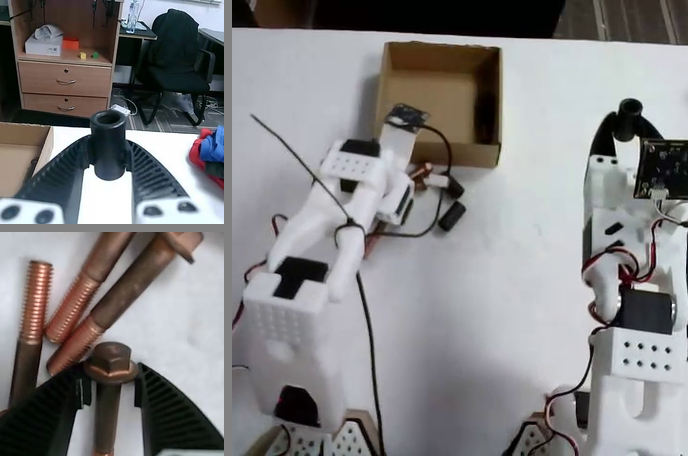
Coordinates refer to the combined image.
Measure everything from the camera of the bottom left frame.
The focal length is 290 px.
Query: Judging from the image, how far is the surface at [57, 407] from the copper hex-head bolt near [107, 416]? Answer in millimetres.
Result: 28 millimetres
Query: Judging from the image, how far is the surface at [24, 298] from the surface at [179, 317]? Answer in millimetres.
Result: 60 millimetres
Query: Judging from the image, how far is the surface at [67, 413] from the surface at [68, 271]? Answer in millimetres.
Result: 53 millimetres
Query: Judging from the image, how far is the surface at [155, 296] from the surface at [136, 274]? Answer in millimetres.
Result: 18 millimetres
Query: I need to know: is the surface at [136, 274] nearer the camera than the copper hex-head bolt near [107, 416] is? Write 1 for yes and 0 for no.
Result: 1
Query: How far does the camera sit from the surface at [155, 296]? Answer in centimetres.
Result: 11.3 centimetres
